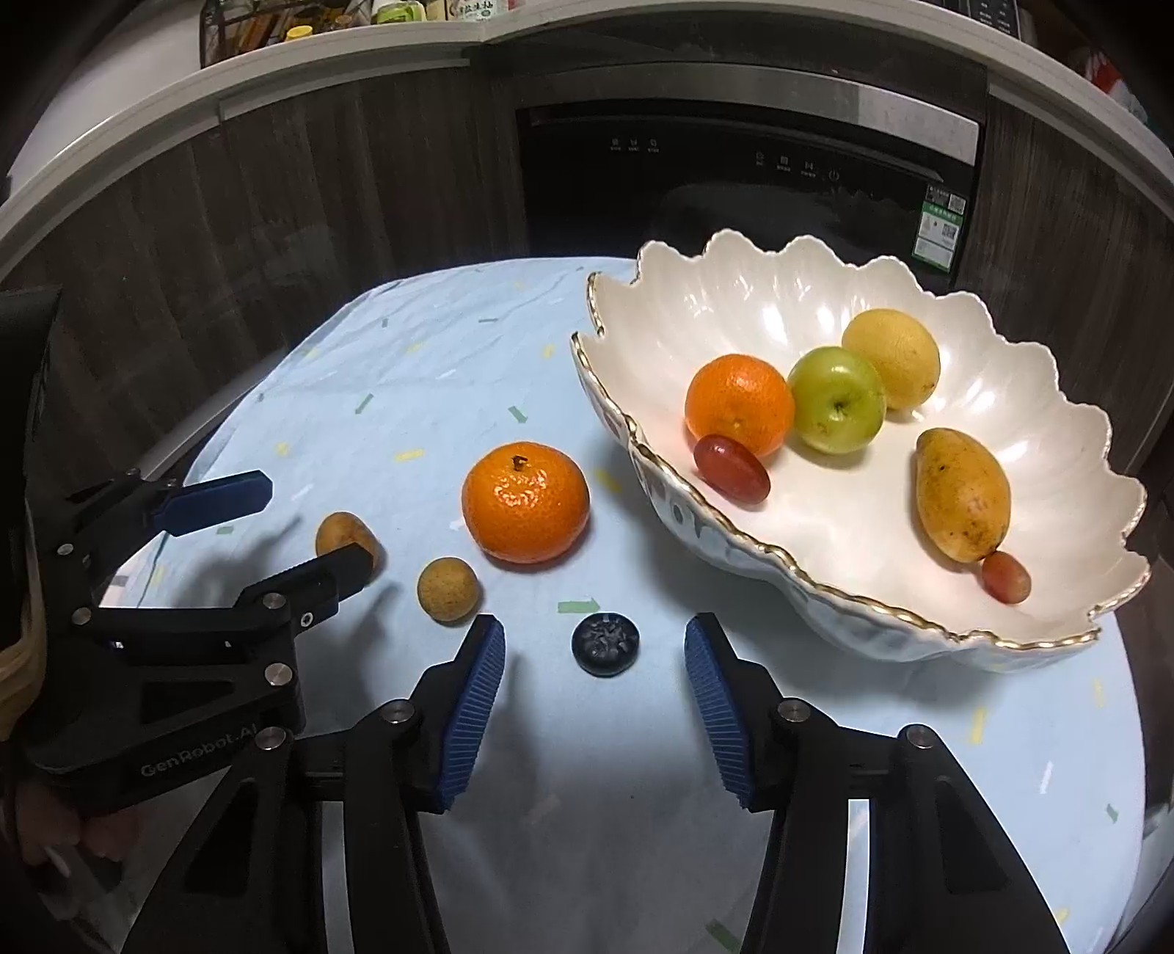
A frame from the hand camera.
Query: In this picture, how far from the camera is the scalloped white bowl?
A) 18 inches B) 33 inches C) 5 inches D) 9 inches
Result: D) 9 inches
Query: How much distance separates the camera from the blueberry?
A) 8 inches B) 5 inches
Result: B) 5 inches
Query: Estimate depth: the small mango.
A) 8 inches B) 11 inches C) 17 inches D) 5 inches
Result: D) 5 inches
